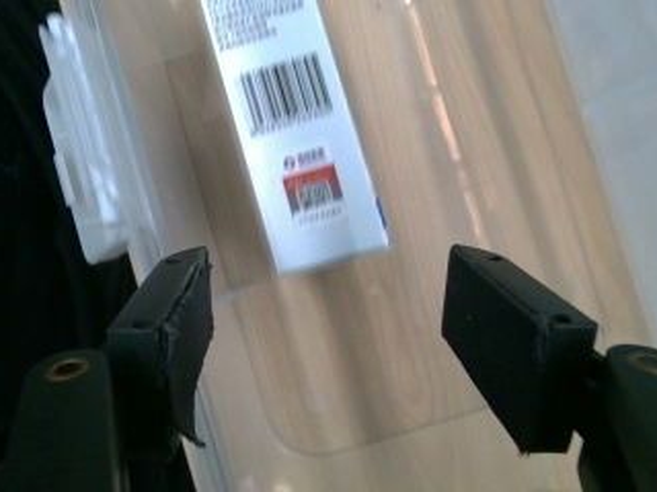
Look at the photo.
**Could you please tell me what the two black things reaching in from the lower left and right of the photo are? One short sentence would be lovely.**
They are the fingers of the gripper.

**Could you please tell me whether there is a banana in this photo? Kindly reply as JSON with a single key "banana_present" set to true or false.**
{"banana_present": false}

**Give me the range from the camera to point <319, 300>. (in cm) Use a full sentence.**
From the viewpoint of this photo, point <319, 300> is 22.2 centimeters away.

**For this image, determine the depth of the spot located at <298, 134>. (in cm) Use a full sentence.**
In this image, the depth of the spot located at <298, 134> is roughly 13.4 centimeters.

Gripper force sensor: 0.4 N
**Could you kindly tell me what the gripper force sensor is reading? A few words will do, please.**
It reads 0.4 N.

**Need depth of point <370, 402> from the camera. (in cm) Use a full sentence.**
From the lens, point <370, 402> is about 22.2 centimeters away.

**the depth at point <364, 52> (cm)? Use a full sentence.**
Point <364, 52> is at a depth of 22.8 centimeters.

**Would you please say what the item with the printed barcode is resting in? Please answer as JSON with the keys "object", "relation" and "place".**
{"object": "white box with a barcode", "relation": "in", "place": "clear plastic bin"}

